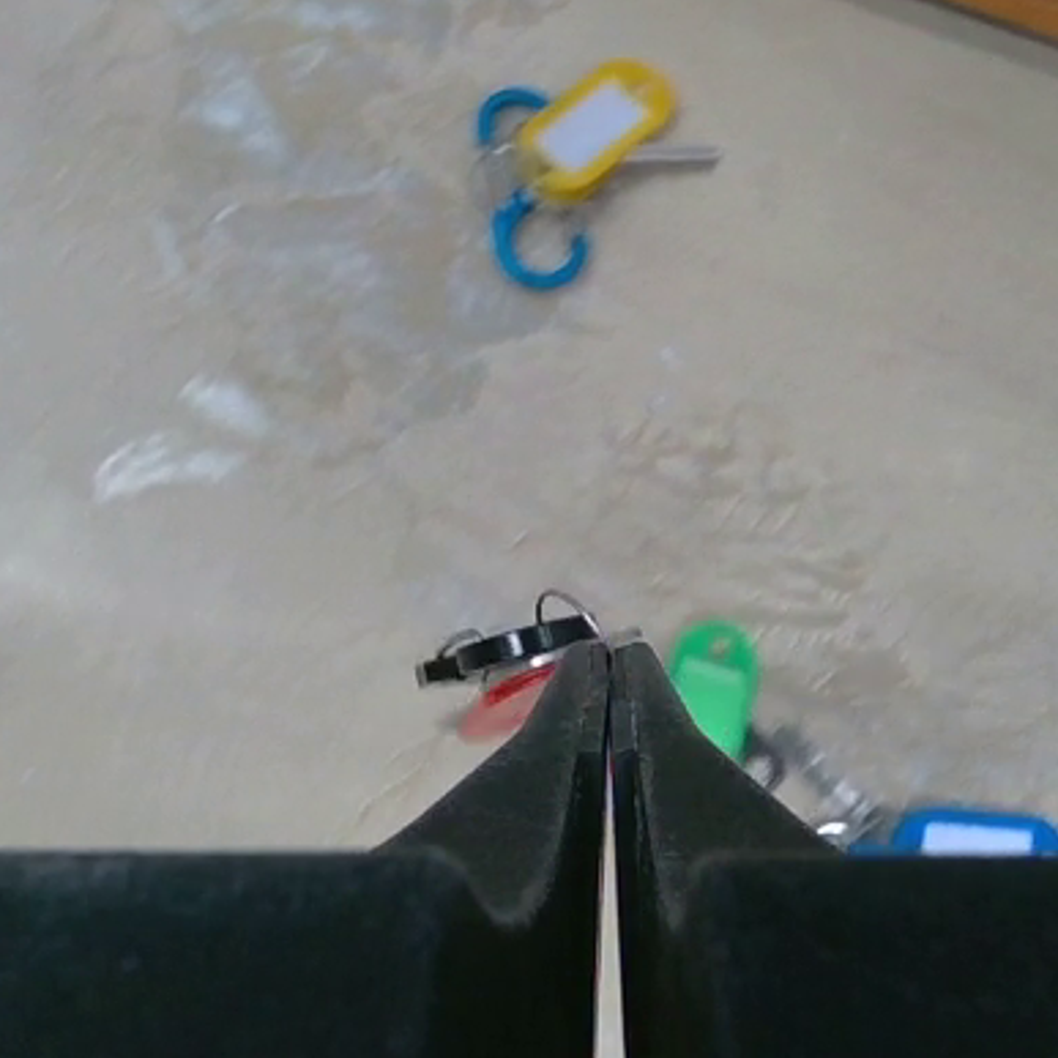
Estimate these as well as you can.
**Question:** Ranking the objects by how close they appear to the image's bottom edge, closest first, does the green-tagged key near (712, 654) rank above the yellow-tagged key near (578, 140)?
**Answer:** yes

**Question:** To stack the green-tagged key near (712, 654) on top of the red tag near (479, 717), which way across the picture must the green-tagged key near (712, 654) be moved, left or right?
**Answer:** left

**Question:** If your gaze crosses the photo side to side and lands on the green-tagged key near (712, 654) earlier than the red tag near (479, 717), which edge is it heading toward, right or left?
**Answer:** left

